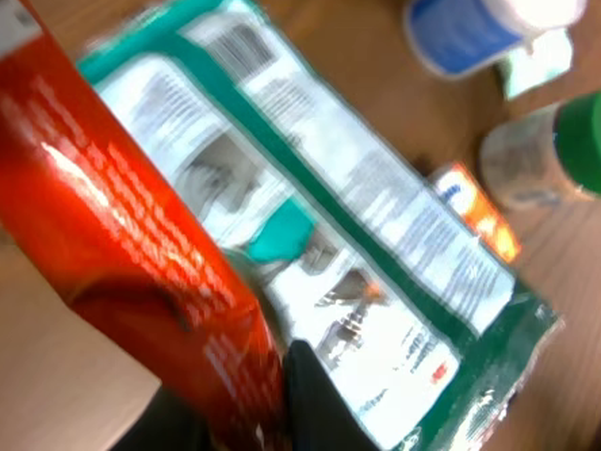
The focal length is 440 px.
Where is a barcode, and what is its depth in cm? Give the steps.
Location: (238, 49)
Opposite edges: (226, 32), (255, 72)
Size in the image = √((255 − 226)² + (72 − 32)²) = 49 px
Physical size ≈ 2.9 cm
Distance = focal length × physical size ÷ size in the image = 440 × 2.9 ÷ 49 = 26.0 cm
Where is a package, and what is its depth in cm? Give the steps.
Location: (386, 286)
Opposite edges: (126, 27), (500, 415)
Size in the image = √((500 − 126)² + (415 − 27)²) = 539 px
Physical size ≈ 29.7 cm
Distance = focal length × physical size ÷ size in the image = 440 × 29.7 ÷ 539 = 24.2 cm
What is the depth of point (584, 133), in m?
0.257
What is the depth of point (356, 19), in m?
0.310
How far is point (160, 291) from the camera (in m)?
0.062
